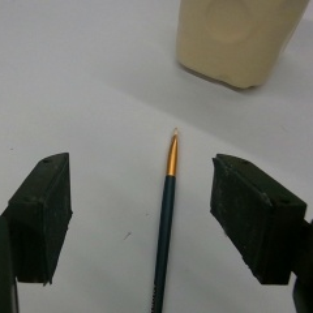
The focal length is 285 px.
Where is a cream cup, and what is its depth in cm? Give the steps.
Pixel: (239, 39)
Endpoints: (176, 44), (286, 44)
Size in the image = 286 − 176 = 110 px
Real size ≈ 8.2 cm
Depth = focal length × real size / size in the image = 285 × 8.2 / 110 = 21.2 cm
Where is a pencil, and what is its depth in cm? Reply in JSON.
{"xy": [164, 221], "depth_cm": 18.3}
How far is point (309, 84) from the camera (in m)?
0.239
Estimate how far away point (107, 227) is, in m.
0.187
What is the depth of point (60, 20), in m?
0.313
